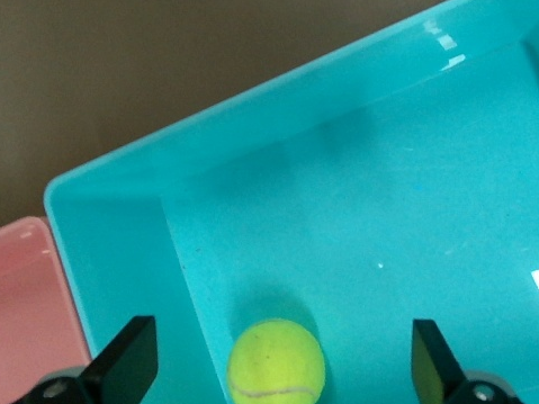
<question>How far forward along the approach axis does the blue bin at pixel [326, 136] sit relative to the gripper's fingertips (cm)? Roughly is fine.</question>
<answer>About 16 cm.</answer>
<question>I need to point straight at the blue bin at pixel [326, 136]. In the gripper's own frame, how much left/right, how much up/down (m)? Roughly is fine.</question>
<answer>Move 0.02 m to the right and 0.07 m up.</answer>
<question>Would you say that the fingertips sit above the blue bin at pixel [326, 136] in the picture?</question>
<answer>No.</answer>
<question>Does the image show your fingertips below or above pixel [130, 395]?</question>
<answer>The fingertips appear above pixel [130, 395] in the image.</answer>
